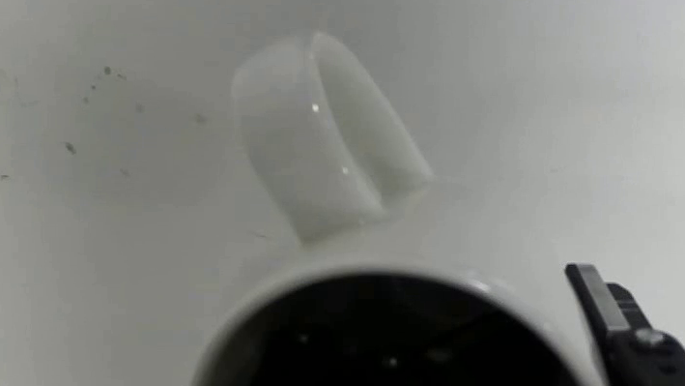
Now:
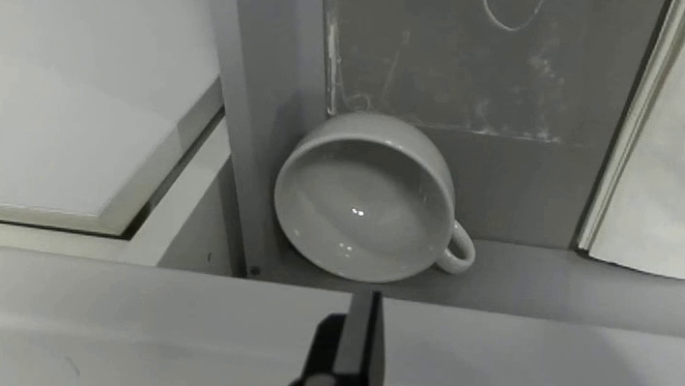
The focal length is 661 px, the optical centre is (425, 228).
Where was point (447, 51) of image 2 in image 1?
out of view
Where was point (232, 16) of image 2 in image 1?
out of view
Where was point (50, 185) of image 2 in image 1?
out of view
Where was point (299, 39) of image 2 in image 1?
out of view
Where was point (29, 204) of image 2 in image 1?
out of view
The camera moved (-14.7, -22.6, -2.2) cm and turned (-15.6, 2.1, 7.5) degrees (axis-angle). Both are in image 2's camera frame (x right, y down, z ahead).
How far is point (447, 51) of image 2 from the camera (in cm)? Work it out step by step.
In image 1: out of view, so can't triangulate
Depth by eye ≈ 35.1 cm
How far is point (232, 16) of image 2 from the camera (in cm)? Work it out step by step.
In image 1: out of view, so can't triangulate
Depth by eye ≈ 28.2 cm
